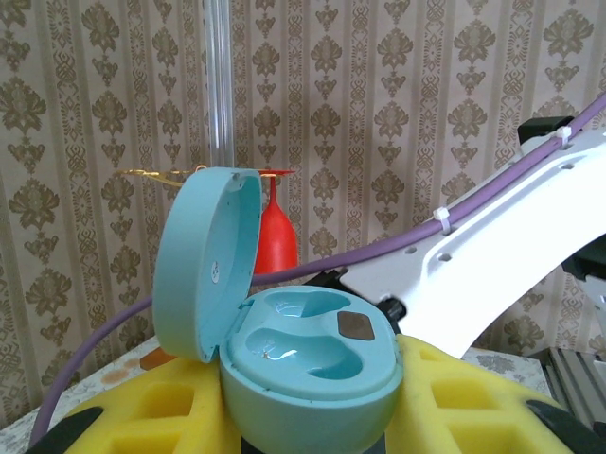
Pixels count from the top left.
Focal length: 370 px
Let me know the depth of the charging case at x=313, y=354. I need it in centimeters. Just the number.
7.9
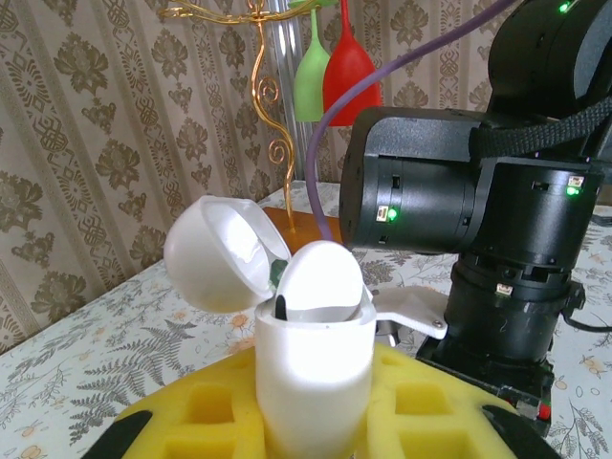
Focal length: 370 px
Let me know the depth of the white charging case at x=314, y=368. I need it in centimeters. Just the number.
5.7
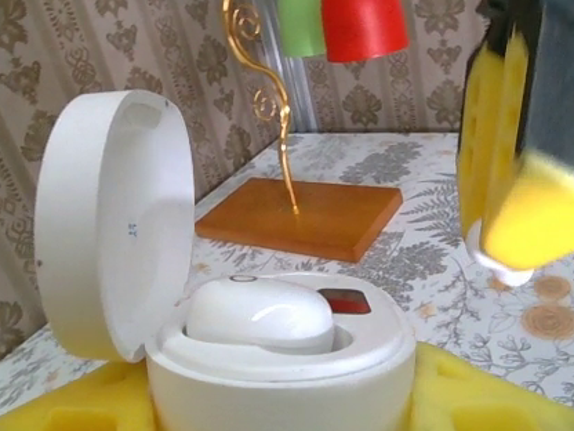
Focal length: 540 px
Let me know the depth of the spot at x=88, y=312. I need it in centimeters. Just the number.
6.6
